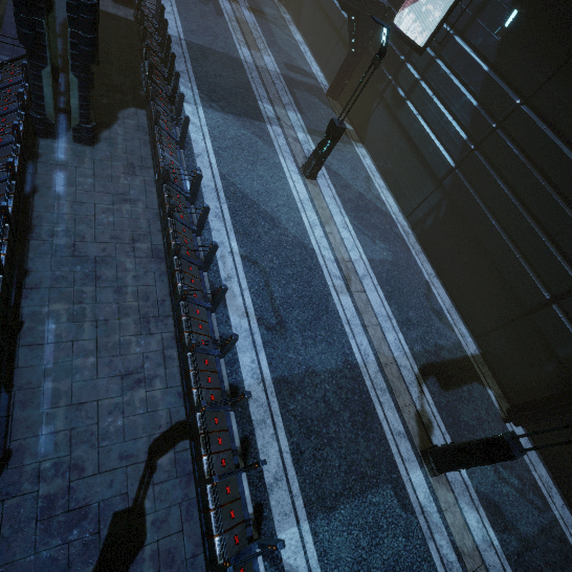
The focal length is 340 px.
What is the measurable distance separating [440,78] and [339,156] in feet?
16.7

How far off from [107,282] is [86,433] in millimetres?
3189

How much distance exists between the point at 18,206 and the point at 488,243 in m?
14.0

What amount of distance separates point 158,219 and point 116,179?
5.45ft

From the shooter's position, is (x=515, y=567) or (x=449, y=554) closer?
(x=449, y=554)

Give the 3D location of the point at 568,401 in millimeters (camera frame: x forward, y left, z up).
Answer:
(9387, -8052, -3283)

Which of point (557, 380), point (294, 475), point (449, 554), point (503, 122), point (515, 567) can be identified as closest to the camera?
point (294, 475)

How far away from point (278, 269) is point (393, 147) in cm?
989

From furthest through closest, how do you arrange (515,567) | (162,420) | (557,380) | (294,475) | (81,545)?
(557,380), (515,567), (294,475), (162,420), (81,545)

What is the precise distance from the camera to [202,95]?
44.0ft

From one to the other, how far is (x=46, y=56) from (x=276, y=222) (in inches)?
275

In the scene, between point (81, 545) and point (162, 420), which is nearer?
point (81, 545)

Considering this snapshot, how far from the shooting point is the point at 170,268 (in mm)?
8419

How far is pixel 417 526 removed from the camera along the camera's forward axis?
7950 millimetres

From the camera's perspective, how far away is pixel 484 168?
11.8m

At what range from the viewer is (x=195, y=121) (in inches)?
486

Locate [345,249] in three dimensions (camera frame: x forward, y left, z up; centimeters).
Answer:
(1210, -218, 134)

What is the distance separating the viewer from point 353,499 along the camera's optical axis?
25.1ft

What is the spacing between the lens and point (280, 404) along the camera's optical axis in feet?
26.5

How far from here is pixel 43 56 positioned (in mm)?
7498

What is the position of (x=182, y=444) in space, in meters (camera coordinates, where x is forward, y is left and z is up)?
(6.82, 2.02, -3.11)

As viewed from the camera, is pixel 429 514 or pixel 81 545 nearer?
pixel 81 545

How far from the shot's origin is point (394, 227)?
14.4 m
